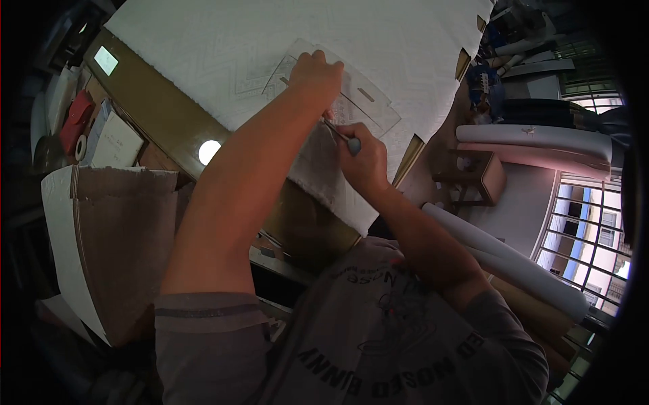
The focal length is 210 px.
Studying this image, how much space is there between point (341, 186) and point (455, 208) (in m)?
1.55

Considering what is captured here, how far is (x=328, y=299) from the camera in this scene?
25.7cm

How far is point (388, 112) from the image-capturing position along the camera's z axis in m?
0.40

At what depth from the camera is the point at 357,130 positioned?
0.30 m

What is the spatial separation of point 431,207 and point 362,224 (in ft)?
4.04

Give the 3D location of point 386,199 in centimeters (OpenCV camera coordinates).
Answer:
(10.0, 0.4, 30.9)

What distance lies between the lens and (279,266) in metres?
0.41

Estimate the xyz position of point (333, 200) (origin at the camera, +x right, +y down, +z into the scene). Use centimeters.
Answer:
(2.3, 0.7, 40.0)

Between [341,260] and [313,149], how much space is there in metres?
0.22

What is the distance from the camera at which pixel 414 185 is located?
139.6 cm

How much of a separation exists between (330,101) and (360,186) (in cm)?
13.9

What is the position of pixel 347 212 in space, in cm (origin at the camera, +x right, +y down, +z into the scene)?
(5.2, 2.9, 40.8)

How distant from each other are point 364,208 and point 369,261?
0.11 m

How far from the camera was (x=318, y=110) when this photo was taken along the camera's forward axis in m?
0.25

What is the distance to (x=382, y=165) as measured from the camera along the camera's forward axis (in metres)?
0.32

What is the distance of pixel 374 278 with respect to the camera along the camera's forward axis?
0.961ft

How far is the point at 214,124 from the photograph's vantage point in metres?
0.34

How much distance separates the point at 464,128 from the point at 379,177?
1.66 meters
